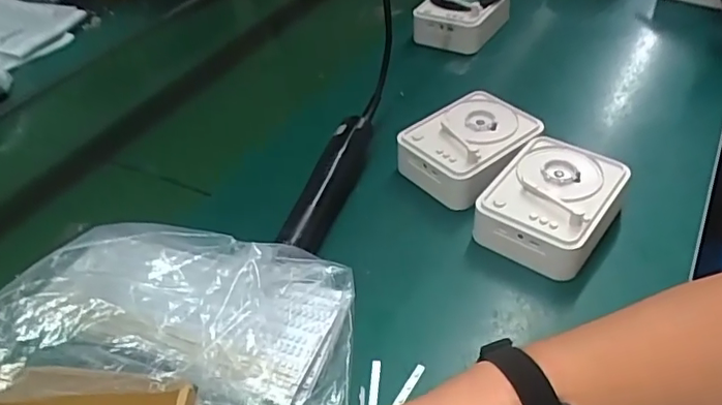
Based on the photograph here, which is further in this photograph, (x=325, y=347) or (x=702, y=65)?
(x=702, y=65)

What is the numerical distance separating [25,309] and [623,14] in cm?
85.1

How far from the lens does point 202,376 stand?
15.45 inches

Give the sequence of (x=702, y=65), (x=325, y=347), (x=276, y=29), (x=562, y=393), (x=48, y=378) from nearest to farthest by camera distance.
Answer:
(x=562, y=393), (x=48, y=378), (x=325, y=347), (x=702, y=65), (x=276, y=29)

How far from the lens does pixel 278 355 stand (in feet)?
1.436

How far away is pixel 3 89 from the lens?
2.700ft

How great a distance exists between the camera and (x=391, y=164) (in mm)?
614

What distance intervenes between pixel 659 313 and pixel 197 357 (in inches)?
12.28

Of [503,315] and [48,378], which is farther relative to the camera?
[503,315]

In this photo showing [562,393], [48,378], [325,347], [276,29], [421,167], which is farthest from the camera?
[276,29]

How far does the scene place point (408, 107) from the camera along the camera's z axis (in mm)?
695

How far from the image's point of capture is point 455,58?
752 mm

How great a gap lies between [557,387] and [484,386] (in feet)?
0.133

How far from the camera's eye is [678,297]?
1.306 ft

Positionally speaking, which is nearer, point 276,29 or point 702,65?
point 702,65

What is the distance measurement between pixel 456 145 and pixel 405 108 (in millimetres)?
147

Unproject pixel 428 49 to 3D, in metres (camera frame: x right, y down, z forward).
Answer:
(0.092, -0.209, 0.790)

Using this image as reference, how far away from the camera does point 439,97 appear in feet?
2.376

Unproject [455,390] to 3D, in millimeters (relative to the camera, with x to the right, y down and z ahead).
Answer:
(54, 107, 331)

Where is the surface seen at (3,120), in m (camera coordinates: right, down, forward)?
(-0.499, -0.115, 0.810)

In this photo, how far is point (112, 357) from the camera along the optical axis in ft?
1.242

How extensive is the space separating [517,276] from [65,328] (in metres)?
0.350

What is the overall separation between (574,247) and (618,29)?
1.805 ft
